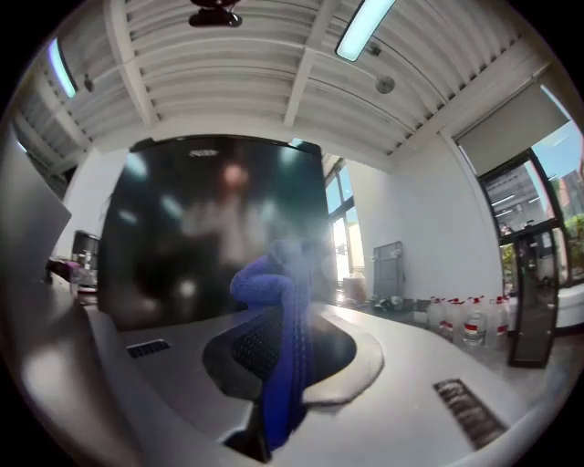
What is the distance between the camera and the point at (340, 183)? Report lengths in m.

4.37

What is the distance between the camera and the point at (326, 282)? Report lengths in m.

0.19

What is the distance between the camera and the point at (323, 129)? Report lengths in m.

1.72

What is the distance between the camera and the point at (367, 142)? Report lengths in m.

1.90

What is the distance between the camera and the point at (266, 331)? Report lengths in m.

0.07

What is the distance between the camera and the point at (245, 299)? Report lengths in m.

0.10

